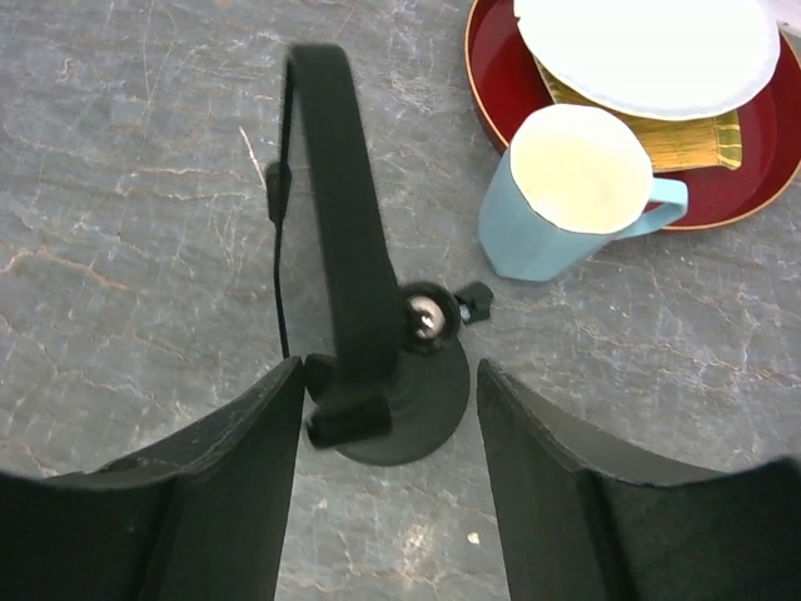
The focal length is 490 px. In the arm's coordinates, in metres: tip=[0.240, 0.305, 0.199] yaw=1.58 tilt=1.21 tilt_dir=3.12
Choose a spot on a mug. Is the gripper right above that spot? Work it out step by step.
Mug: at (573, 184)
Where the gripper would land: (391, 369)
Error right in the picture ≈ 0.105 m
Error up in the picture ≈ 0.117 m
Picture right, in the arm's axes = (cos(yaw), sin(yaw)) = (cos(1.58), sin(1.58)) = (-0.009, 1.000)
Picture up, in the arm's axes = (-sin(yaw), cos(yaw)) = (-1.000, -0.009)
Move = error right * picture right + error up * picture up = 0.105 * (-0.009, 1.000) + 0.117 * (-1.000, -0.009) = (-0.118, 0.104) m
Target = tip + move = (0.240, 0.305) + (-0.118, 0.104) = (0.122, 0.409) m
Length of the move = sqrt((-0.118)^2 + 0.104^2) = 0.157 m
Lined up (within 0.02 m)? 0.157 >= 0.02, so no
